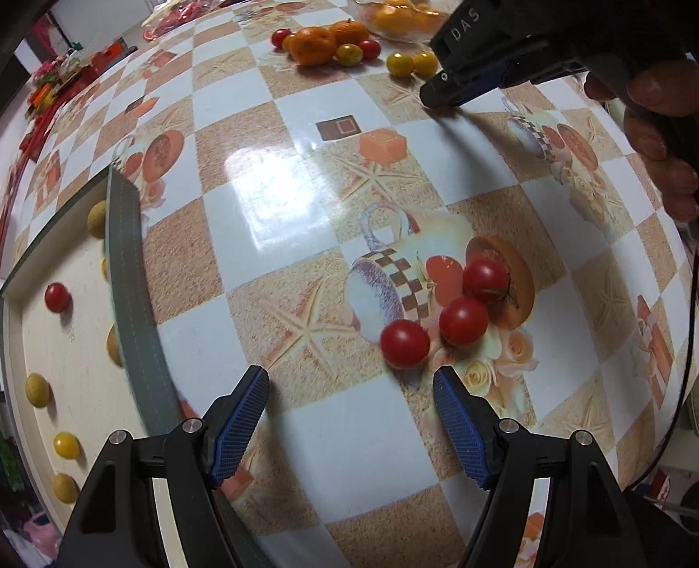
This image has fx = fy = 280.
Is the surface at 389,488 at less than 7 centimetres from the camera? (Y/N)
N.
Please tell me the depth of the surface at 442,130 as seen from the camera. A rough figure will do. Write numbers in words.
Sixteen centimetres.
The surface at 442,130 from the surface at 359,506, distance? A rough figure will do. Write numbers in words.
Twenty-three centimetres.
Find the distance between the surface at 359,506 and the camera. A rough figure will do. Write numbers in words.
Eleven centimetres.
